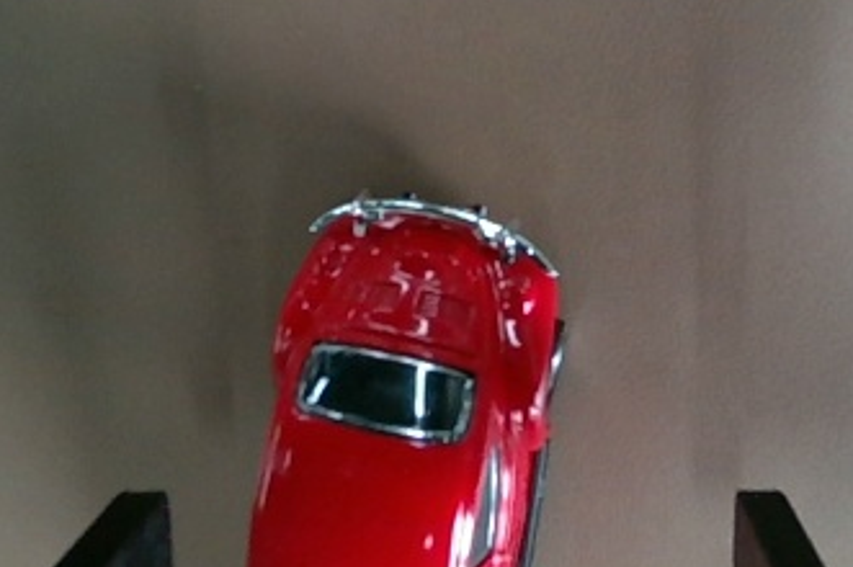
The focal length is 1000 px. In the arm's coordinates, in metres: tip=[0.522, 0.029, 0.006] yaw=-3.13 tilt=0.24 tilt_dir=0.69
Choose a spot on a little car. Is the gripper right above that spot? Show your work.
Little car: pixel (418, 346)
Spot straight below the gripper: (453, 515)
Error right in the picture ≈ 0.000 m
Error up in the picture ≈ 0.039 m
Picture right, in the arm's axes = (cos(yaw), sin(yaw)) = (cos(-3.13), sin(-3.13)) = (-1.000, -0.012)
Picture up, in the arm's axes = (-sin(yaw), cos(yaw)) = (0.012, -1.000)
Move = error right × picture right + error up × picture up = 0.000 × (-1.000, -0.012) + 0.039 × (0.012, -1.000) = (0.000, -0.039) m
New position = tip + move = (0.522, 0.029) + (0.000, -0.039) = (0.522, -0.010) m
Length of the move = √(0.000² + (-0.039)²) = 0.039 m
Lined up (within 0.02 m)? 0.039 ≥ 0.02, so no
